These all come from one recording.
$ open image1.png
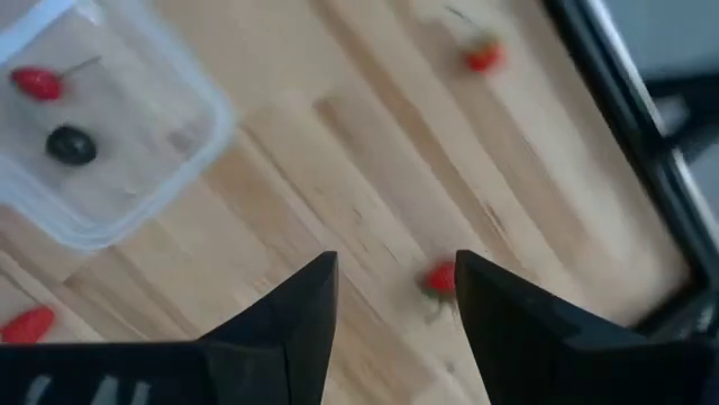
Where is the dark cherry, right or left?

Left

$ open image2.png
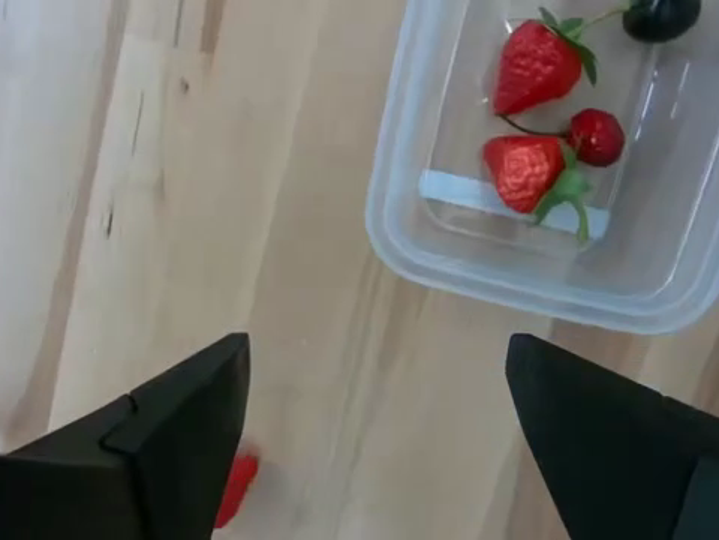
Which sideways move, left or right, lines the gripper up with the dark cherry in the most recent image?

Right

